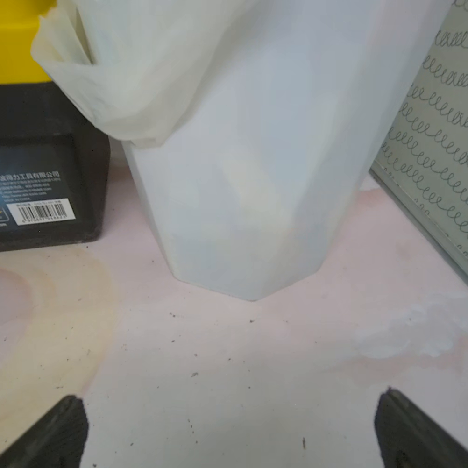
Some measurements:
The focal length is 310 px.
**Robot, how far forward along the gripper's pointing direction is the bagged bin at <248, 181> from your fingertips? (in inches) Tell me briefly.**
Something like 3.5 inches.

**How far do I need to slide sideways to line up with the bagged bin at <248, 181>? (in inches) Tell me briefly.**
Looks like 0.4 inches right.

